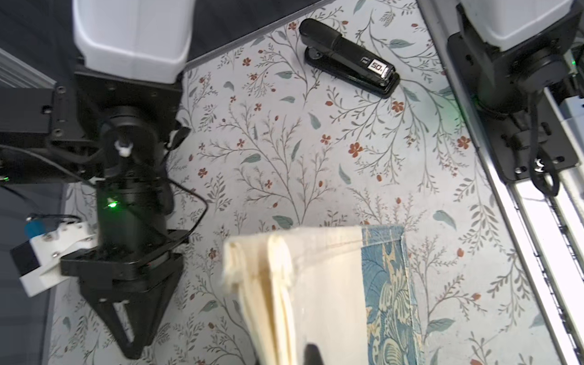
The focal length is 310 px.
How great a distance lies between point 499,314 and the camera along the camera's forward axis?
0.318 metres

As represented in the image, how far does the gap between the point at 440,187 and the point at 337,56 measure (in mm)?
213

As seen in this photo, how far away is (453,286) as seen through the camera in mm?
339

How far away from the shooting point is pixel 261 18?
1.949 feet

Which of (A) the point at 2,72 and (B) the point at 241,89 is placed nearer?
(B) the point at 241,89

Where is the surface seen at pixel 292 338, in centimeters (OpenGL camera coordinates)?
(0.0, -3.6, -7.4)

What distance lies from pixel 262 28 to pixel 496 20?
1.484ft

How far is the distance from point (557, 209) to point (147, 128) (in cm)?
39.9

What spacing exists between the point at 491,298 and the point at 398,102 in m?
0.246

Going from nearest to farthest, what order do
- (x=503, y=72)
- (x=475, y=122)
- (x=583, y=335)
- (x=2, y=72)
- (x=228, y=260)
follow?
1. (x=228, y=260)
2. (x=503, y=72)
3. (x=583, y=335)
4. (x=475, y=122)
5. (x=2, y=72)

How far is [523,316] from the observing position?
31.0 centimetres

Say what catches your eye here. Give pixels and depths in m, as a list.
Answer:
- black stapler (349, 58): 0.418 m

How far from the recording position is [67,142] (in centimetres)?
21.9

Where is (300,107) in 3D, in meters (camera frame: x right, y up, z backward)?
(0.013, 0.108, -0.476)

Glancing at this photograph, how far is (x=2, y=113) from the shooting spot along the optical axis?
0.695 ft

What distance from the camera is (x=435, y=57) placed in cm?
42.4

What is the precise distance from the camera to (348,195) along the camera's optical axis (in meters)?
0.410

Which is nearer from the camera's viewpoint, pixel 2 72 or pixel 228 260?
pixel 228 260
